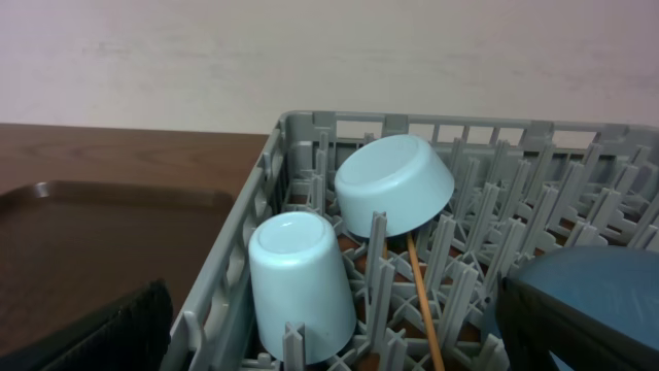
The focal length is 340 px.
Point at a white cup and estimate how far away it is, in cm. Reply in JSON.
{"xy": [301, 287], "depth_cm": 19.9}
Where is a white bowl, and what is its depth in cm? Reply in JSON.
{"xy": [394, 178], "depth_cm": 28.0}
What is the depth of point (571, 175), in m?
0.38
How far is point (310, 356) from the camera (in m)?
0.22
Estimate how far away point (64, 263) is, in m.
0.33
